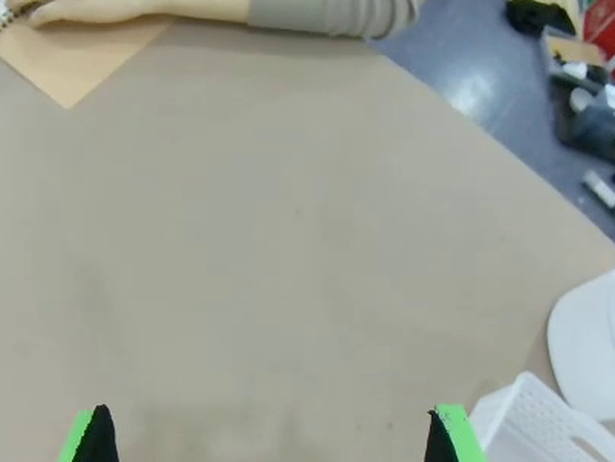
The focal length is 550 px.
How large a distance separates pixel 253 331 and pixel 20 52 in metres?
0.35

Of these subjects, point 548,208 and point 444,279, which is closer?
point 444,279

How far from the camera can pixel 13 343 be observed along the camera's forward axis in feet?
1.26

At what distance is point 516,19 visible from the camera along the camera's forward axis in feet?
6.36

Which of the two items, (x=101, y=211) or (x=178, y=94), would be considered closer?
(x=101, y=211)

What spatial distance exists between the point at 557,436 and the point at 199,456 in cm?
29.3

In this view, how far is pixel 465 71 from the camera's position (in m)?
1.80

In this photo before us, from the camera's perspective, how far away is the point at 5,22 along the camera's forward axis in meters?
0.48

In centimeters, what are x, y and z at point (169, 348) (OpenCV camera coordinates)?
(-10.6, 8.9, 41.1)

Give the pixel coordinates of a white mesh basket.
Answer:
(571, 458)

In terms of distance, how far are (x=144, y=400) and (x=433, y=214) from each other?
0.981ft

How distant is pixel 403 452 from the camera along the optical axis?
418 mm

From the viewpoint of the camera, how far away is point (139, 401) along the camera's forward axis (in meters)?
0.39

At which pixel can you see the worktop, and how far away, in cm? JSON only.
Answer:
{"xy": [251, 222], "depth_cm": 46.3}

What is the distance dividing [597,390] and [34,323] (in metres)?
0.47

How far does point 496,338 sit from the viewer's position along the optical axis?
0.47 metres

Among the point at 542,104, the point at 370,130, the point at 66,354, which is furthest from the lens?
the point at 542,104

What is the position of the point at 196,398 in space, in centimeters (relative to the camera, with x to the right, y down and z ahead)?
(-8.4, 12.6, 40.1)

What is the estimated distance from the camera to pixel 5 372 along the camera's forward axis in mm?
375
